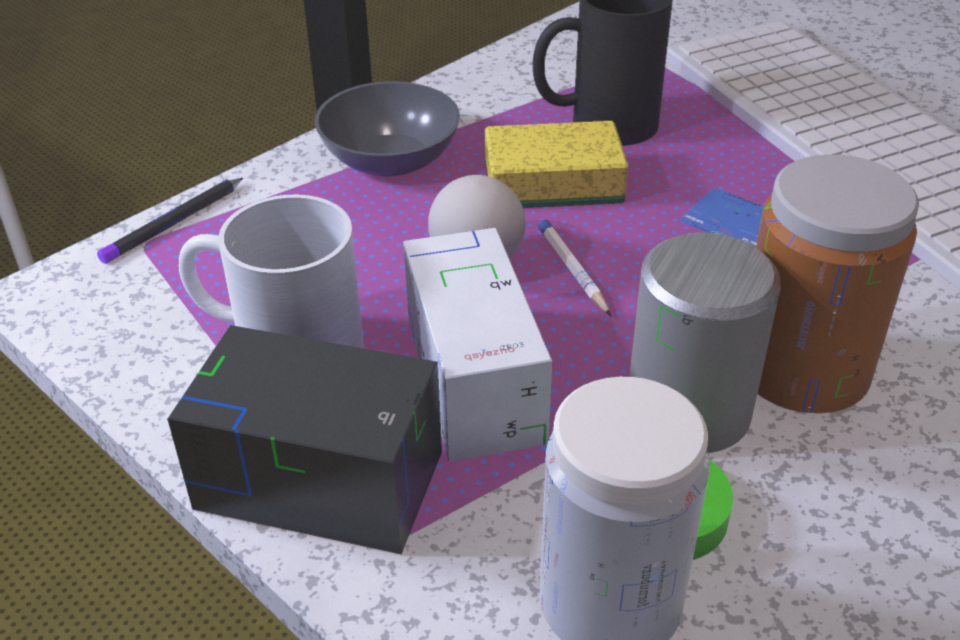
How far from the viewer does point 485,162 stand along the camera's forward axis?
2.843 feet

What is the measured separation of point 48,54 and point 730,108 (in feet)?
8.282

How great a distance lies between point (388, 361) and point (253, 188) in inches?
12.35

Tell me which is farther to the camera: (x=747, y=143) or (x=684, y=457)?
(x=747, y=143)

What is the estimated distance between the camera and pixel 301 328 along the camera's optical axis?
643 millimetres

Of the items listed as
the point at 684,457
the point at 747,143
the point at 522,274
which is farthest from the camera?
the point at 747,143

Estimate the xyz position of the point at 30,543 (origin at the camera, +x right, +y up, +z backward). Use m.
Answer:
(-0.703, -0.350, -1.721)

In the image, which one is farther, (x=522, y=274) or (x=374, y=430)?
(x=522, y=274)

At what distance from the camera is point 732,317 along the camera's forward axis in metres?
0.565

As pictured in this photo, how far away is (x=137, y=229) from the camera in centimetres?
79.2

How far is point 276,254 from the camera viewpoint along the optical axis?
696 millimetres

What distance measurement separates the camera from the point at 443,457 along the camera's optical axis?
0.636m

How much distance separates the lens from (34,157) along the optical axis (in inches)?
101.51

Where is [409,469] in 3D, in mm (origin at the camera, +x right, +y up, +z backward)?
(-36, -77, -569)

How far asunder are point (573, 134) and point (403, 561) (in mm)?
390

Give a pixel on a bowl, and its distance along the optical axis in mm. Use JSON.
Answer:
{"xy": [387, 126], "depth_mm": 902}

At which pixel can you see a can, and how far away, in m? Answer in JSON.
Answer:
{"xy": [707, 326], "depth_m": 0.568}

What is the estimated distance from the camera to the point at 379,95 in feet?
2.951

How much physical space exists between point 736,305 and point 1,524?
4.987 ft
